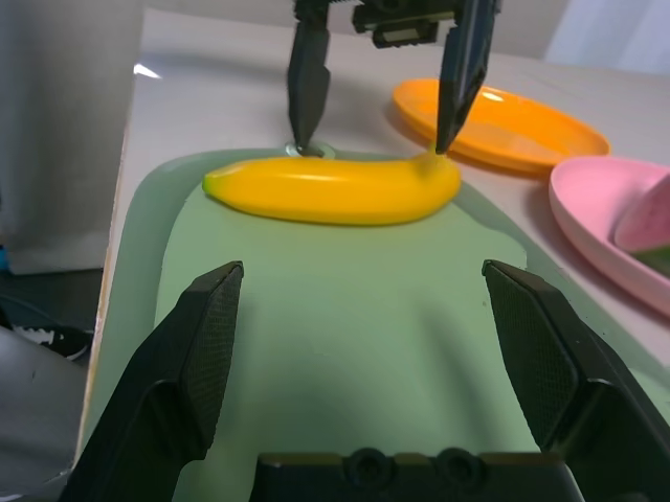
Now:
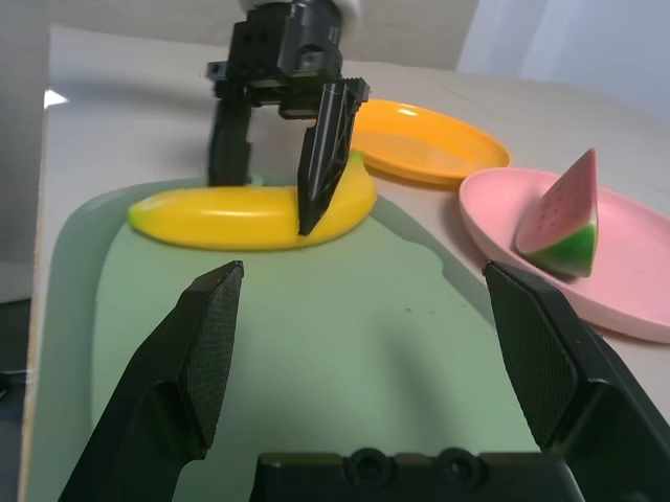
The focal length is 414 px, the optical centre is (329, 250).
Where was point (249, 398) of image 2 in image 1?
[310, 373]
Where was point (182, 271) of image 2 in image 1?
[250, 239]
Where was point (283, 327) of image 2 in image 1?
[349, 304]
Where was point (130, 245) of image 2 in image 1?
[201, 210]
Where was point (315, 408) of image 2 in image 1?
[379, 391]
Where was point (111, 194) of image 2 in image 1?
[187, 160]
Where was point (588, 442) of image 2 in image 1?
on the gripper
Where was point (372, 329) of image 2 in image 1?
[445, 316]
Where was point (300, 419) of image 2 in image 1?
[363, 401]
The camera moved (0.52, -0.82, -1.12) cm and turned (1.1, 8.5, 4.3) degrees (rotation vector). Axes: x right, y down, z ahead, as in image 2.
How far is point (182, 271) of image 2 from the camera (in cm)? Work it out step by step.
Match in image 1: (250, 239)
Lens distortion: small
With the camera's turn undone = (250, 239) rotated by (-1.1, -8.5, -4.3) degrees = (184, 255)
Parallax in y = 255 - 271 = -16 px
Pixels from centre = 255 - 250 = 5 px
Depth = (focal length * move down - pixels from centre * move ahead) / parallax = (414 * (-0.82) - 5 * (-1.12)) / (-16) = (-339.48 - (-5.6)) / (-16) = -333.88 / (-16) = 20.9 cm
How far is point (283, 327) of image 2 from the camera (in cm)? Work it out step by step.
Match in image 1: (349, 304)
Lens distortion: small
With the camera's turn undone = (349, 304) rotated by (-1.1, -8.5, -4.3) degrees = (292, 313)
Parallax in y = 313 - 327 = -14 px
Pixels from centre = 313 - 250 = 63 px
Depth = (focal length * move down - pixels from centre * move ahead) / parallax = (414 * (-0.82) - 63 * (-1.12)) / (-14) = (-339.48 - (-70.56)) / (-14) = -268.92 / (-14) = 19.2 cm
